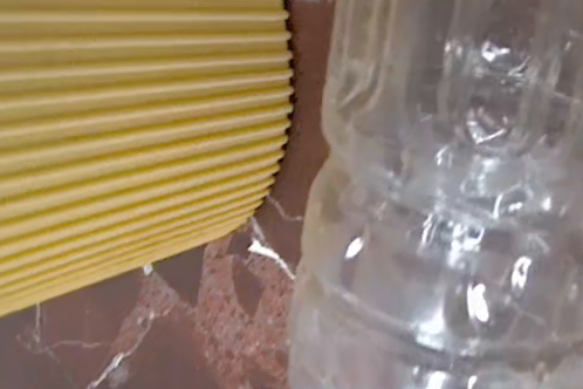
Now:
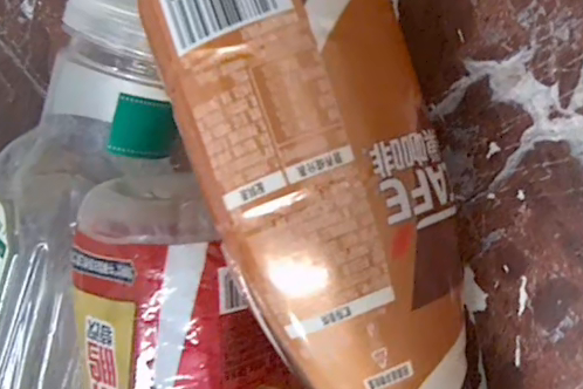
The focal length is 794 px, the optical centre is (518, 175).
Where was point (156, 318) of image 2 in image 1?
out of view
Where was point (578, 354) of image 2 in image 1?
out of view
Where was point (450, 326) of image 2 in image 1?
out of view
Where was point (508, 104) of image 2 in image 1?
out of view
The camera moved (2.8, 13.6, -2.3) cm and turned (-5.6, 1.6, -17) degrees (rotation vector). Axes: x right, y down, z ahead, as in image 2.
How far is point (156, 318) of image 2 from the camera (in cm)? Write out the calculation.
In image 1: out of view, so can't triangulate
Depth ~ 20.4 cm
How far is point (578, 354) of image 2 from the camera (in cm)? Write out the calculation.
In image 1: out of view, so can't triangulate
Depth ~ 20.1 cm
